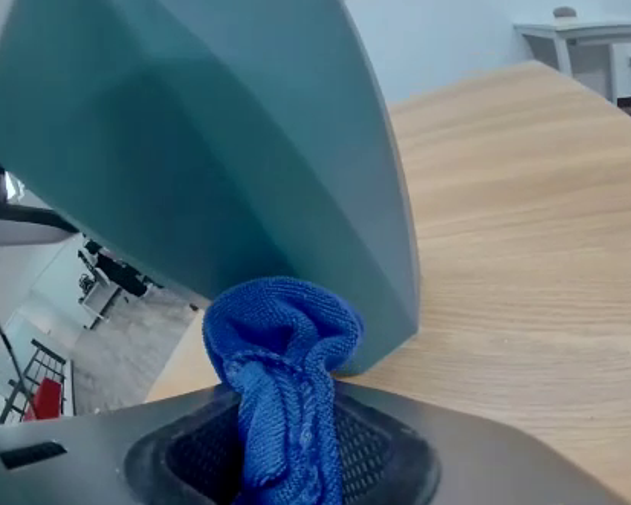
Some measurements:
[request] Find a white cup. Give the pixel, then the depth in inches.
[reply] I can't see the white cup here.
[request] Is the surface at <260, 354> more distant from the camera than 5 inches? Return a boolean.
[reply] False
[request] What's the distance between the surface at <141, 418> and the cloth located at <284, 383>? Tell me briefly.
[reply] Straight line: 2 inches.
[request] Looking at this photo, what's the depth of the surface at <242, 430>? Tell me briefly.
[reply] About 3 inches from the camera.
